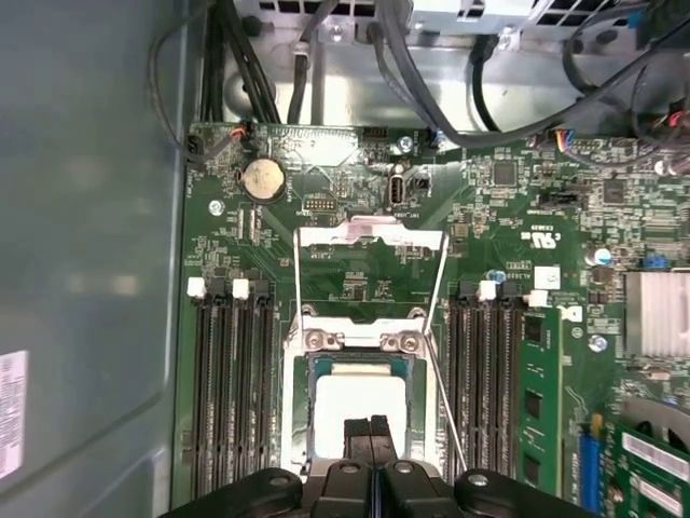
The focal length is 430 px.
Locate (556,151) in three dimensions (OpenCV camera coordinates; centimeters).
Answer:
(11.1, -5.8, 22.1)

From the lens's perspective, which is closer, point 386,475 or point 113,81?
point 386,475

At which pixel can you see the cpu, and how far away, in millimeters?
(350, 394), 203 millimeters

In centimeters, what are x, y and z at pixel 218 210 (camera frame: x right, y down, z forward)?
(-6.2, -2.6, 21.3)

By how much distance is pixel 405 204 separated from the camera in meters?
0.217

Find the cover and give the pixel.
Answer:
(372, 229)

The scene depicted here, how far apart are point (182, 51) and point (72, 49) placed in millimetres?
93

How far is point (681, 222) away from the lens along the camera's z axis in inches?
8.69

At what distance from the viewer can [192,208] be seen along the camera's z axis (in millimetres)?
214

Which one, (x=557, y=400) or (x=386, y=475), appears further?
(x=557, y=400)

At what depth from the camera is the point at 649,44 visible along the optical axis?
176mm

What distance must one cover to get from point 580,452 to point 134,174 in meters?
0.243

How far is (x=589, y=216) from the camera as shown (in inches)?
8.66

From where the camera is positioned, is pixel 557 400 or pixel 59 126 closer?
pixel 59 126

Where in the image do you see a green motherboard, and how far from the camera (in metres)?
(496, 216), 0.219 metres

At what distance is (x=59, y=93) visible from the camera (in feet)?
0.389

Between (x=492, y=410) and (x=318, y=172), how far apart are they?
0.146 m

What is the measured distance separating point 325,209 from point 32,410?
0.143 m

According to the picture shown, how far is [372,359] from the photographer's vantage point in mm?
207

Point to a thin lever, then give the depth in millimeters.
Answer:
(445, 403), 210 millimeters

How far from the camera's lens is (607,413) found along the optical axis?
21.4 cm
